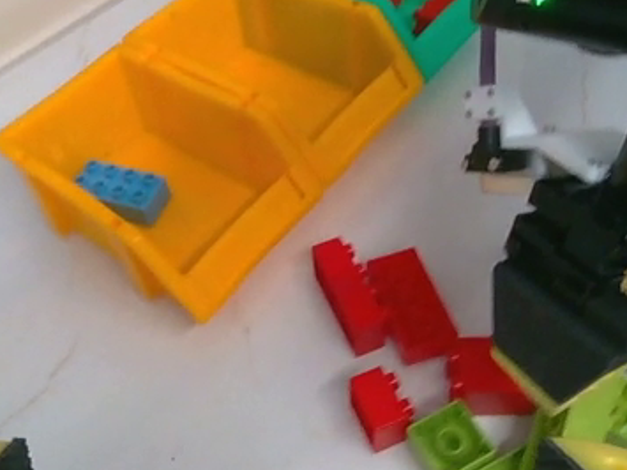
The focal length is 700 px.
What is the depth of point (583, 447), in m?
0.084
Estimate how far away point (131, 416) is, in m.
0.399
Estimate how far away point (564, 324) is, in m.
0.257
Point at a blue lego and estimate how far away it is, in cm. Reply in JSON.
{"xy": [138, 195], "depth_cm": 47.5}
